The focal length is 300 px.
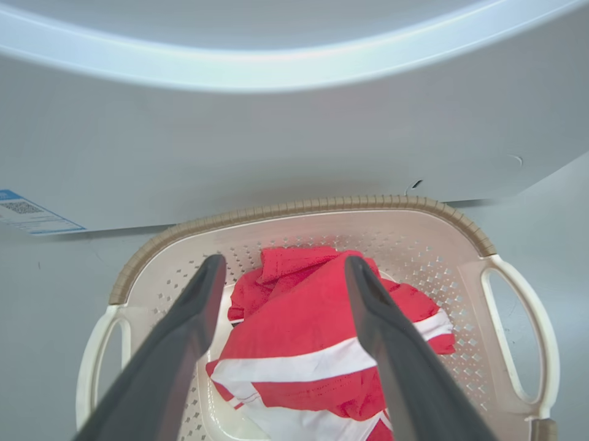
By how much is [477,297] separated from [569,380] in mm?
235

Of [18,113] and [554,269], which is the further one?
[554,269]

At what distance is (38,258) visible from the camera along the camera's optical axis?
33.2 cm

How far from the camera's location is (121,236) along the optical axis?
1.130 feet

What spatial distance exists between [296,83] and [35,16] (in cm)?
12.4

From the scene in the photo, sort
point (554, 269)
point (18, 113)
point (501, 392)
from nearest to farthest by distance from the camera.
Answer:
point (18, 113) → point (501, 392) → point (554, 269)

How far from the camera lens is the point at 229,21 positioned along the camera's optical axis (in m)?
0.141

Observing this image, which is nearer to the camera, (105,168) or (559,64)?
(559,64)

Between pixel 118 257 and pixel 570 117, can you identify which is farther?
pixel 118 257

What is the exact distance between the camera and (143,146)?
7.67 inches

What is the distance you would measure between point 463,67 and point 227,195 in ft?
0.678

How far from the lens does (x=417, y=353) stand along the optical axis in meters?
0.063

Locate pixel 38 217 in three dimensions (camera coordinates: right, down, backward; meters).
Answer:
(-0.251, -0.002, -0.280)

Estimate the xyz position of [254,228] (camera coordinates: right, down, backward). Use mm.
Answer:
(-32, 7, -240)

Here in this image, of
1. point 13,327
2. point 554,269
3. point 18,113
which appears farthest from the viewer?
point 554,269

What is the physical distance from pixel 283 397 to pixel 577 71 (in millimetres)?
290

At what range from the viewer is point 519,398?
0.191m

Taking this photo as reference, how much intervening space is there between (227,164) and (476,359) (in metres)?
0.242

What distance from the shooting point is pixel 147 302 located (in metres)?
0.234

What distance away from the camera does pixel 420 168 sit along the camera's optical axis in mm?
283

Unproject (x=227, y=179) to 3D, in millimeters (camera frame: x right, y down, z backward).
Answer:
(-57, -34, -252)

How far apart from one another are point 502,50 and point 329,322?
0.626 feet

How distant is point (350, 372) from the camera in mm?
205
